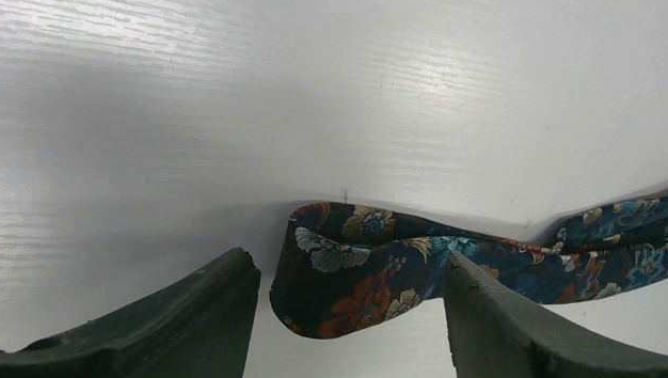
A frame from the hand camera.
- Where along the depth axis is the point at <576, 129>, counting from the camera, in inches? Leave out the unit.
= 9.4
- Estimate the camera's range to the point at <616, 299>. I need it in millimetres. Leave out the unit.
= 289
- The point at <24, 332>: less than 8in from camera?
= Yep
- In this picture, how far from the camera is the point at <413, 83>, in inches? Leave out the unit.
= 7.4
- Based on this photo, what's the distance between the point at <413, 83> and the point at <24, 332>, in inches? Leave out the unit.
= 6.3
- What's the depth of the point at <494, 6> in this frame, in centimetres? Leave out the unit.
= 19.8
